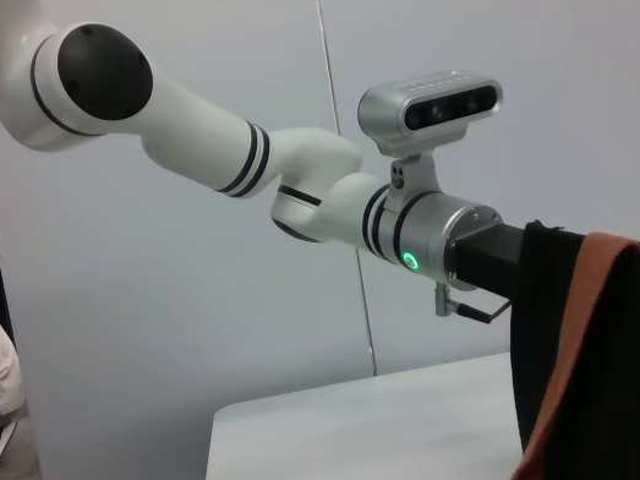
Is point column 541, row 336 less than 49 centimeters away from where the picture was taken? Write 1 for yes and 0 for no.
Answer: 1
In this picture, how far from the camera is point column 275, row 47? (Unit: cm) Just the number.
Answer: 83.7
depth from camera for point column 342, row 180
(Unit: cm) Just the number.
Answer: 58.8
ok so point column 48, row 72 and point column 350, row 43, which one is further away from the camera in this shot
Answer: point column 350, row 43
